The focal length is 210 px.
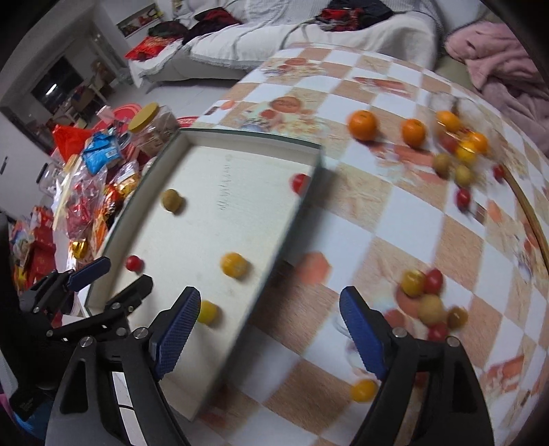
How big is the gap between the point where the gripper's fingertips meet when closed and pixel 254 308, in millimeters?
35

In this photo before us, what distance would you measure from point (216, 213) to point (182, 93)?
1.999 meters

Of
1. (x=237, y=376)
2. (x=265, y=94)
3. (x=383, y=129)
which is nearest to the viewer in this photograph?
(x=237, y=376)

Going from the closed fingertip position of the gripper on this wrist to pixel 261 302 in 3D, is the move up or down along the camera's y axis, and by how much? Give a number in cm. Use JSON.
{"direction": "down", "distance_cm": 2.4}

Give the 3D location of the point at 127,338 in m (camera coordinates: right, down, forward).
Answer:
(-0.059, 0.043, 0.066)

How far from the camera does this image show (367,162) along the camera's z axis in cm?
20.7

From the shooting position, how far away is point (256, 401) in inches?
5.84

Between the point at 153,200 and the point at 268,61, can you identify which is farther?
the point at 268,61

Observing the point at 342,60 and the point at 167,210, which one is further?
the point at 342,60

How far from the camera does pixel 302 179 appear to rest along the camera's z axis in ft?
0.638

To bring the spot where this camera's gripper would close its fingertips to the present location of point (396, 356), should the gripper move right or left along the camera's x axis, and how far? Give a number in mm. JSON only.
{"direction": "right", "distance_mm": 46}

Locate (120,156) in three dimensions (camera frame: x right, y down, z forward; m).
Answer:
(-0.476, -0.250, 0.518)

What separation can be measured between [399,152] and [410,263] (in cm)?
13.4

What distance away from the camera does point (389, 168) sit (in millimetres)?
198

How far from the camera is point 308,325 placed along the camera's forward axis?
166 mm

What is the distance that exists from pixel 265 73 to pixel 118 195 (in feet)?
1.540

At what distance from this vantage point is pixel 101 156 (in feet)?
1.531

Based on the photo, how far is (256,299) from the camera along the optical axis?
15.3 centimetres

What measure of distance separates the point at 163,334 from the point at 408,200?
229 mm

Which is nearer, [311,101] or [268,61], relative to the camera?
[311,101]

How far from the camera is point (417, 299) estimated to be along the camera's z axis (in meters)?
0.148

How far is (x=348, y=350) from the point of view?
0.149 metres

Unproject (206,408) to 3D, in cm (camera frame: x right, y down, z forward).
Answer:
(-5.8, 16.1, 13.9)

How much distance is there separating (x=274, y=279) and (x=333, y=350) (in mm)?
83

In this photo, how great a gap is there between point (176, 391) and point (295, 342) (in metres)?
0.140

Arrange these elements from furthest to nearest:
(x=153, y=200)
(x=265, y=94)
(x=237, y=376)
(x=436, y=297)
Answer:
1. (x=265, y=94)
2. (x=153, y=200)
3. (x=237, y=376)
4. (x=436, y=297)

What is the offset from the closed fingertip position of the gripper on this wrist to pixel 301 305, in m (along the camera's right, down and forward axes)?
(0.026, 0.025, 0.044)
